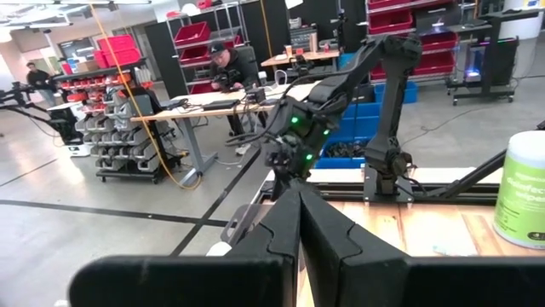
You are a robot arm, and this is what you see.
So which is further, the spot at (265, 196) or the spot at (236, 228)? Answer in JSON.
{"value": "spot at (265, 196)"}
So which is further, the spot at (348, 250) or the spot at (79, 29)? Answer in JSON.
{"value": "spot at (79, 29)"}
So which is further, the spot at (531, 66) or the spot at (500, 89)? Answer in JSON.
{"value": "spot at (531, 66)"}
Along the viewing direction, how far away is the spot at (122, 160)? (in m) Answer in JSON.
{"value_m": 3.12}
